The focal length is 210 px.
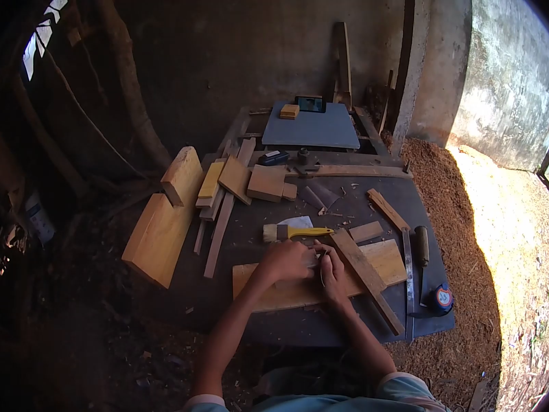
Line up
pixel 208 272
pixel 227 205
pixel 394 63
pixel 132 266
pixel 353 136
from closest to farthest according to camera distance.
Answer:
pixel 132 266 < pixel 208 272 < pixel 227 205 < pixel 353 136 < pixel 394 63

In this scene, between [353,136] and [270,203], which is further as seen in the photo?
[353,136]

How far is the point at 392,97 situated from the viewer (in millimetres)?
1077

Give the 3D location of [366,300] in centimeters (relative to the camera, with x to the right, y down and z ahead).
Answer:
(20.8, 21.3, 40.9)

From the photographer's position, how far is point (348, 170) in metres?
0.676

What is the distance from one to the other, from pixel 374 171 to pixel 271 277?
54.1cm

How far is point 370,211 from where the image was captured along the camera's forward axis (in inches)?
22.19

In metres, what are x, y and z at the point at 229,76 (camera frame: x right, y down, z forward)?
(-0.303, -0.866, 1.200)

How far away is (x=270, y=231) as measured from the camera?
512 mm

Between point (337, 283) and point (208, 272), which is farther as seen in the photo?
point (208, 272)

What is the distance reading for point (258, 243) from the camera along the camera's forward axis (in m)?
0.528

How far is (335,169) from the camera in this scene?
0.677 metres

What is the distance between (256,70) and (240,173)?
3.222 ft

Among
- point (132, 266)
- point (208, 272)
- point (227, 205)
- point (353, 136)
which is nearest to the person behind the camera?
point (132, 266)

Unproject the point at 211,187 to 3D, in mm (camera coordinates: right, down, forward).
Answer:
(-164, -50, 537)

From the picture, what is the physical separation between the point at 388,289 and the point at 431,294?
0.126 m

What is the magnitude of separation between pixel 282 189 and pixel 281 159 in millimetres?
159

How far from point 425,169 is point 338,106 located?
3.224 ft

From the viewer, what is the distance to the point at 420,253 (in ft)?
1.474

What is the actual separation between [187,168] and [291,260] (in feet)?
1.295

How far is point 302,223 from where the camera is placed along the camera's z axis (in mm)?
550

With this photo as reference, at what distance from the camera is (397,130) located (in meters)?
1.181
